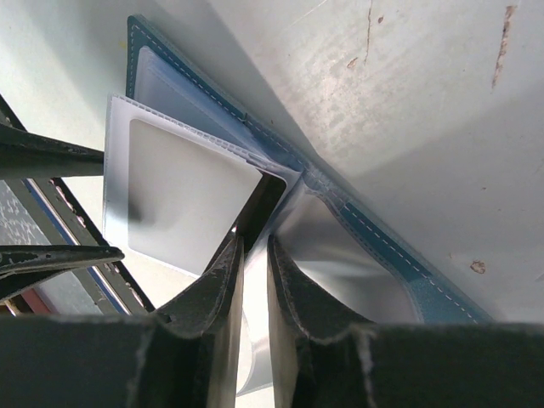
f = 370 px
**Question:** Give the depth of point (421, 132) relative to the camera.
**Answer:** Roughly 9.3 centimetres

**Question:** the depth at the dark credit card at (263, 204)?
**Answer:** Roughly 12.7 centimetres

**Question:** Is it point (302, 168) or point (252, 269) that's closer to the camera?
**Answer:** Point (302, 168)

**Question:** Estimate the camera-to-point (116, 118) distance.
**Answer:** Roughly 11.6 centimetres

